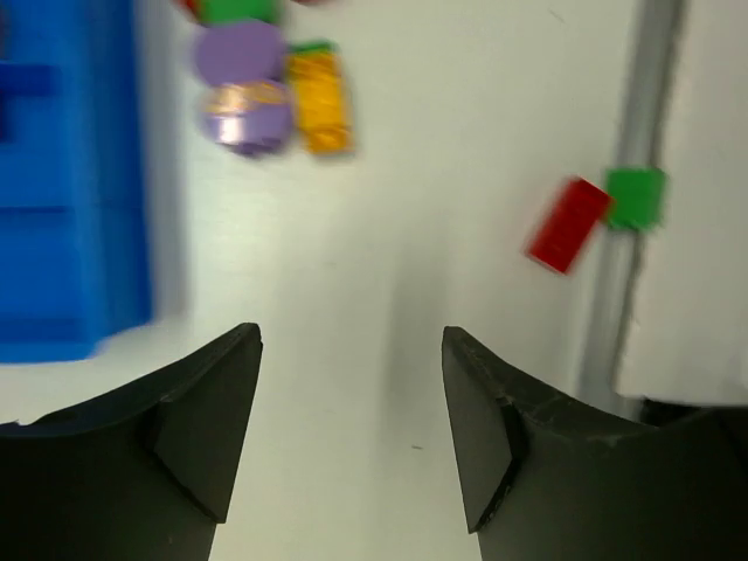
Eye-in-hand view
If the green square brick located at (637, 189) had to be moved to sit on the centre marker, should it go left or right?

left

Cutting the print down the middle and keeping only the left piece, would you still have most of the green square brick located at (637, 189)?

no

